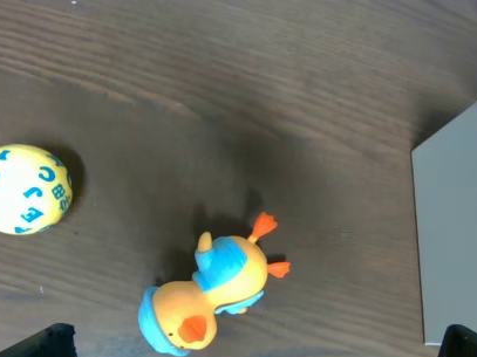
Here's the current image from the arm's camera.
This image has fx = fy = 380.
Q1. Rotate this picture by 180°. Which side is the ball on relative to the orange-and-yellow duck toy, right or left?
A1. right

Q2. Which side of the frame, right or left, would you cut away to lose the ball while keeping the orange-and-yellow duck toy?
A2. left

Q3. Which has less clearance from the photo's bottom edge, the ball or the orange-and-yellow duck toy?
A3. the orange-and-yellow duck toy

